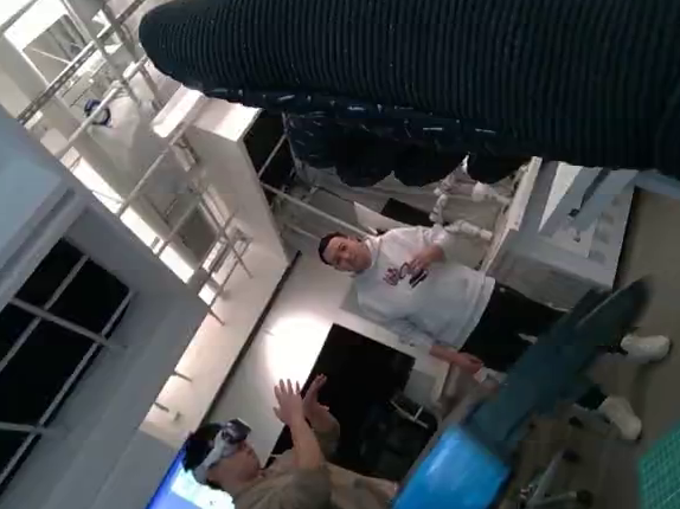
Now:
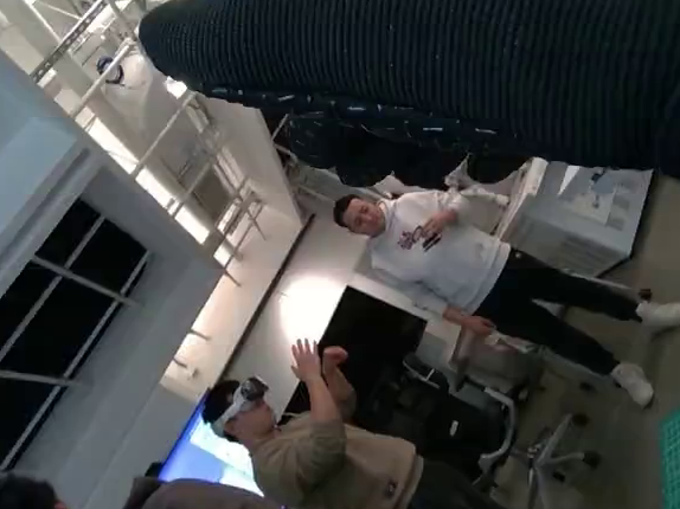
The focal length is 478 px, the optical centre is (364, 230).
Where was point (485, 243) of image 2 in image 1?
[470, 278]
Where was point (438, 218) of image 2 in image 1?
[424, 254]
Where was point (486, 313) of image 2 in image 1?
[472, 348]
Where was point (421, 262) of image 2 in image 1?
[407, 298]
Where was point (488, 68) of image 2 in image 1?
on the gripper
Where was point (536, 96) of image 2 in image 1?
on the gripper
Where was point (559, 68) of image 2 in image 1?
on the gripper
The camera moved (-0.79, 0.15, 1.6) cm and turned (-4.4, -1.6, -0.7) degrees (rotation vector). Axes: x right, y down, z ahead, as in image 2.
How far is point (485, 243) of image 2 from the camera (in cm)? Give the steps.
Same point in image 1: (470, 278)
Lens distortion: small
Corrected for the turn = (470, 278) rotated by (4.4, 1.6, 0.7) degrees = (483, 243)
Shift in x = 483 − 485 = -2 px, too small to triangulate
Depth by eye ≈ 168.4 cm
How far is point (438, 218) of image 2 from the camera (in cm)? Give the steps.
Same point in image 1: (424, 254)
Lens distortion: small
Corrected for the turn = (424, 254) rotated by (4.4, 1.6, 0.7) degrees = (437, 218)
Shift in x = 437 − 438 = -1 px, too small to triangulate
Depth by eye ≈ 162.8 cm
